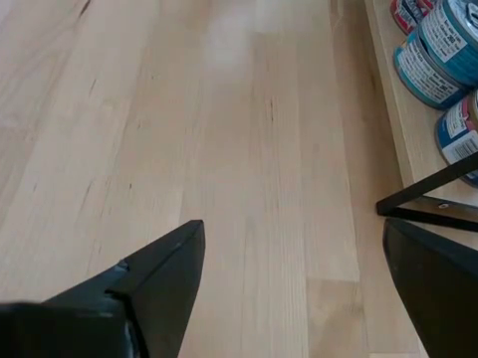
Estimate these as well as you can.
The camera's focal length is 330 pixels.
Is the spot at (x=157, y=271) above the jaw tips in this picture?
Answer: no
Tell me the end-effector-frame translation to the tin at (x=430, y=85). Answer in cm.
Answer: right by 13.5; up by 3.3; forward by 19.8
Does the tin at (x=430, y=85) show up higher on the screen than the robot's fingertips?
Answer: yes
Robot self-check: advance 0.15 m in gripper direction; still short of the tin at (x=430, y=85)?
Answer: yes
